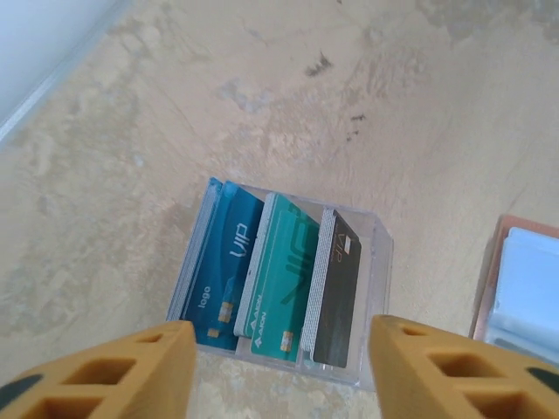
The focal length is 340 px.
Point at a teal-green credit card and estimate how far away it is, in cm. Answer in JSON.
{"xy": [288, 259], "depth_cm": 20.9}
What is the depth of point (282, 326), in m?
0.197
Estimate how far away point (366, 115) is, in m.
0.307
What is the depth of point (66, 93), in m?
0.376
